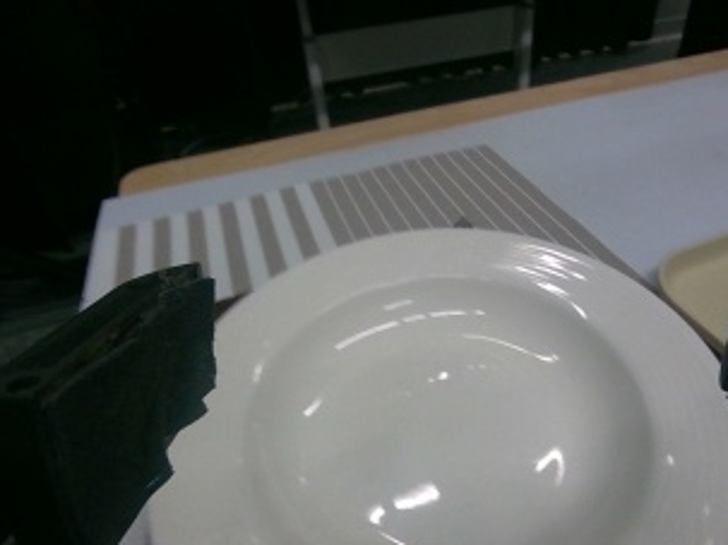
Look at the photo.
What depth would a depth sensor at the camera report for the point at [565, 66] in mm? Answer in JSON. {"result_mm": 2142}
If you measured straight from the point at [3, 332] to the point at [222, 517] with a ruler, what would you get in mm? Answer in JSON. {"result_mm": 1321}
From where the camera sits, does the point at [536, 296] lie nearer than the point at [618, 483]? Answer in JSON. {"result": false}
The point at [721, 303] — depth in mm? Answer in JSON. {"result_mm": 252}
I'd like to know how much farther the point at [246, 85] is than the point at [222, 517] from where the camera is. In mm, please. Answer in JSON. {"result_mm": 1423}
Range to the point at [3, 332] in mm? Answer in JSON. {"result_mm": 1260}
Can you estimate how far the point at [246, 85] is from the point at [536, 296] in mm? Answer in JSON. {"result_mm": 1540}
